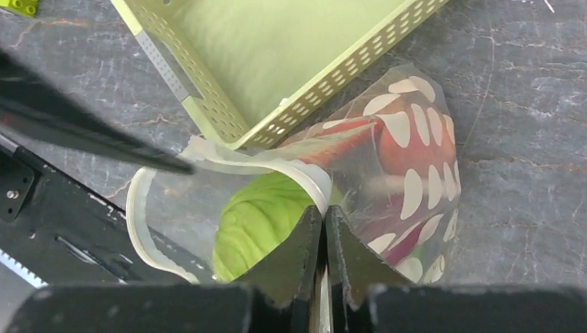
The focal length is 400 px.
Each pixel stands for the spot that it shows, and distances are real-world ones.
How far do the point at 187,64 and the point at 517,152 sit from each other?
0.323m

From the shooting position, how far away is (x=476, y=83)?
35.9 cm

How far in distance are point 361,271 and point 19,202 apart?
0.527 metres

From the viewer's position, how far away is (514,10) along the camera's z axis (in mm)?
353

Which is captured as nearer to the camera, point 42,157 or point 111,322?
point 111,322

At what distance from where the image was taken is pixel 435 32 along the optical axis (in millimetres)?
373

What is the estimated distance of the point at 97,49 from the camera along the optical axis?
487 millimetres

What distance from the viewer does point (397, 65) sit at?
382 mm

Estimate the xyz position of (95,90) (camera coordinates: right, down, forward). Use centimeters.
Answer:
(-22.8, -8.8, 48.4)

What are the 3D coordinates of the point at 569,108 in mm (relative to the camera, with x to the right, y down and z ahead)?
(245, -52, 333)

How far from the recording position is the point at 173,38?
0.425 meters

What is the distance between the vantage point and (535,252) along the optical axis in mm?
334

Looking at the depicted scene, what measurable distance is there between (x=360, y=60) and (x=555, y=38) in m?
0.179

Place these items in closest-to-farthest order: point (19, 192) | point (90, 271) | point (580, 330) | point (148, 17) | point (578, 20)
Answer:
point (580, 330)
point (578, 20)
point (148, 17)
point (90, 271)
point (19, 192)

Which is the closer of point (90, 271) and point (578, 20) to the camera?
point (578, 20)

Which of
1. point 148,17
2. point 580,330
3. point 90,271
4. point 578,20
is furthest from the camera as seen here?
point 90,271

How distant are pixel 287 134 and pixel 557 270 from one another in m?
0.279

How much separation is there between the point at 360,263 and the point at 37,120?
12.2 cm

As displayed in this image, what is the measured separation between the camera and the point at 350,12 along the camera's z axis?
39.6cm

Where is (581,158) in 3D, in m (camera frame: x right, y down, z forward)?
(0.253, -0.007, 0.328)

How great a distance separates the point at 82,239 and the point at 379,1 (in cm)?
41.2

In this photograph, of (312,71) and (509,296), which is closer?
(509,296)

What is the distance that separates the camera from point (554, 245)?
0.330 metres
